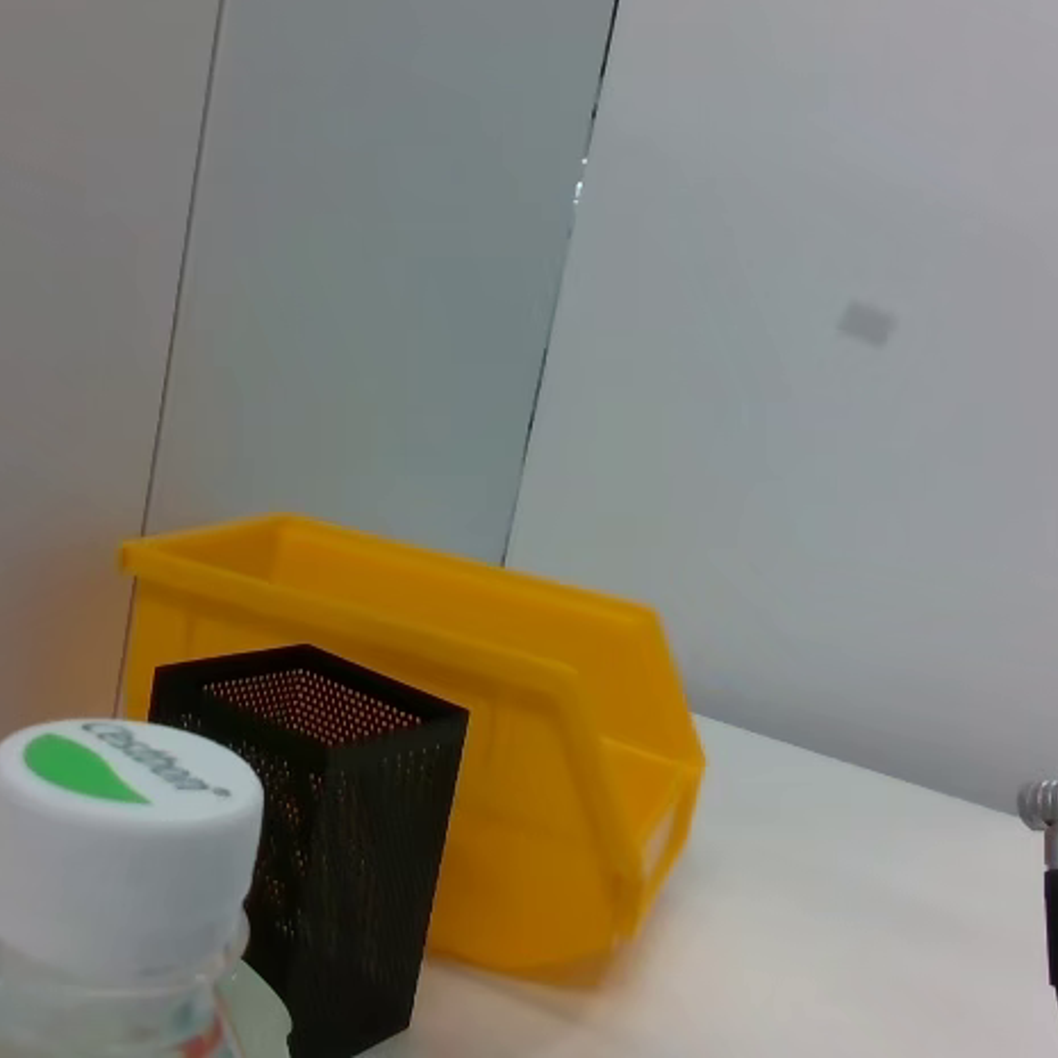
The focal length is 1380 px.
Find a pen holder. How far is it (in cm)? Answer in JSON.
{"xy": [356, 751], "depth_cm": 39.1}
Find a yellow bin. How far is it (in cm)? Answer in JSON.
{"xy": [583, 749], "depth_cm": 46.9}
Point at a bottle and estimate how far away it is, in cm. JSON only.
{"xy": [117, 829], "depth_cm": 14.8}
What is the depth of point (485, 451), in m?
0.923
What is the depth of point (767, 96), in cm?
89.1
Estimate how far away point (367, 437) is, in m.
0.777
